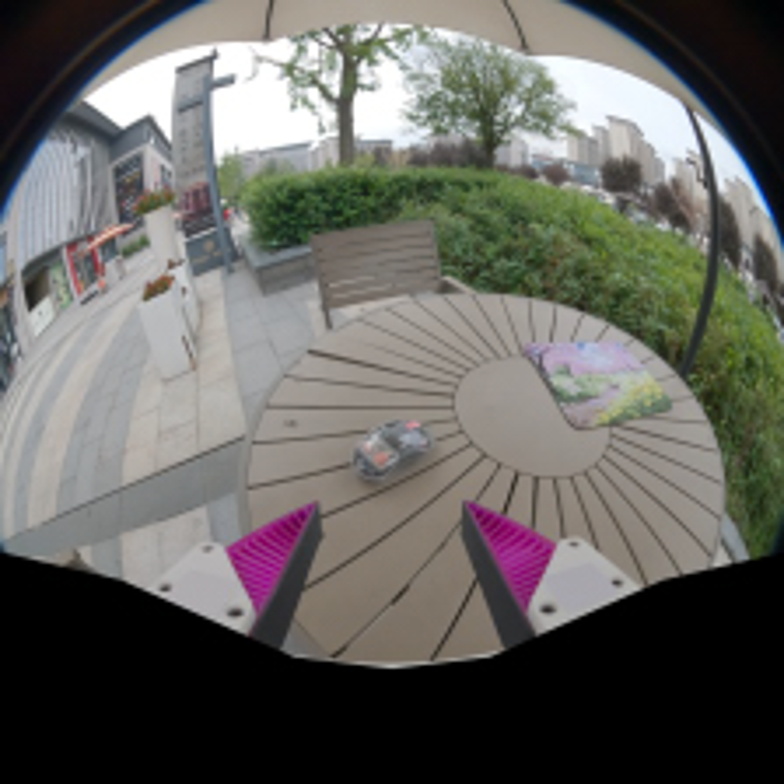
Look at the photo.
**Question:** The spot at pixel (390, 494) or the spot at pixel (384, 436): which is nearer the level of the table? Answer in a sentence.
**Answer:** The one that's lower is the spot at pixel (390, 494).

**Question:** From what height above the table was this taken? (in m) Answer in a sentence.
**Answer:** The camera is 0.298 meters above the table.

